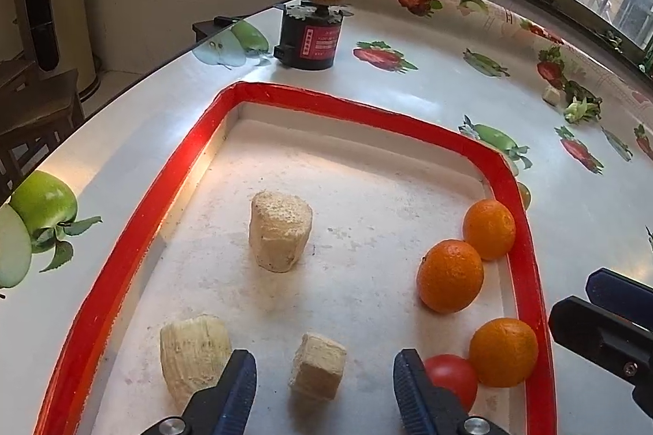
Find the depth of the red tomato at pixel column 449, row 371. Give it in millimetres. Roughly is fine.
135
Looking at the picture, what's the actual width of the beige chunk at pixel column 282, row 219 in millimetres? Roughly is fine.
28
Okay, the red-rimmed white tray versus the red label: which one's closer to the camera?
red-rimmed white tray
Length of the straight line joining the red label at pixel column 320, row 40 and the red tomato at pixel column 449, row 371 in millimetres? Roughly is fine.
296
How far away does the beige chunk at pixel column 282, row 219 sit from the point where this was shot in millimetres? Roughly is fine.
157
